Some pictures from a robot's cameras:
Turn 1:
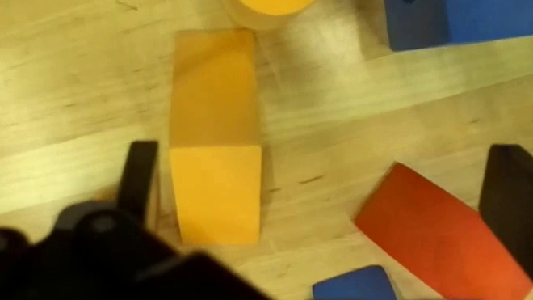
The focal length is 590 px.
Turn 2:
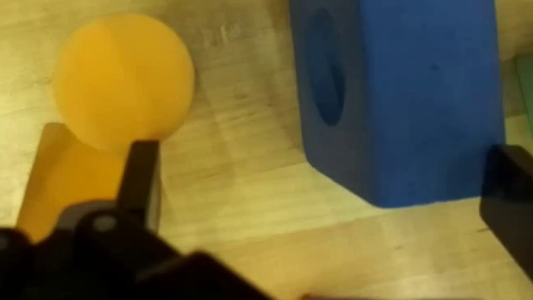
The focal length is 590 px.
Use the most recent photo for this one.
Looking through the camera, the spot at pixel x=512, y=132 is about 0.240 m away.
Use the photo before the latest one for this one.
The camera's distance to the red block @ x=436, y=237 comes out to 0.258 m.
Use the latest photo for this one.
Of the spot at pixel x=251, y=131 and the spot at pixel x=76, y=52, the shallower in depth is the spot at pixel x=76, y=52.
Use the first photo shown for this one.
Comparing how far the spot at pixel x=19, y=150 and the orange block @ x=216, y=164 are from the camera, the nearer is the orange block @ x=216, y=164.
